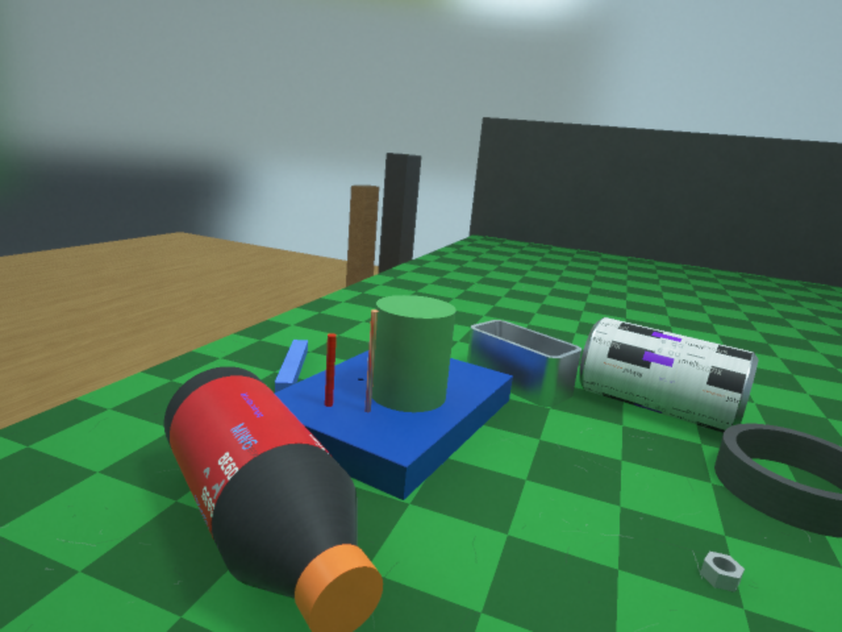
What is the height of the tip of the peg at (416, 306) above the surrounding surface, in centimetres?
7 cm.

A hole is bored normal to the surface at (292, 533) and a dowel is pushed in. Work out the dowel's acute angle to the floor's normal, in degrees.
44°.

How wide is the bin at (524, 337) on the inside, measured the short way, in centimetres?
4 cm.

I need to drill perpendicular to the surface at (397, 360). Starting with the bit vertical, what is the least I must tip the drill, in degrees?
90°.

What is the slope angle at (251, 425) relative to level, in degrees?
10°.

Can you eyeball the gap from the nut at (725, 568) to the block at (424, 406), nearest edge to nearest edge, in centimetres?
15 cm.

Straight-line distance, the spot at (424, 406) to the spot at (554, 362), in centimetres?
12 cm.

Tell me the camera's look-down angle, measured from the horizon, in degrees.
17°.

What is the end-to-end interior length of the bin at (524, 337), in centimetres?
9 cm.

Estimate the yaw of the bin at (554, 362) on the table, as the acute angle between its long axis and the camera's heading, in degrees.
46°.

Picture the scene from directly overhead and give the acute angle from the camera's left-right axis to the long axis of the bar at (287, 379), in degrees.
86°.

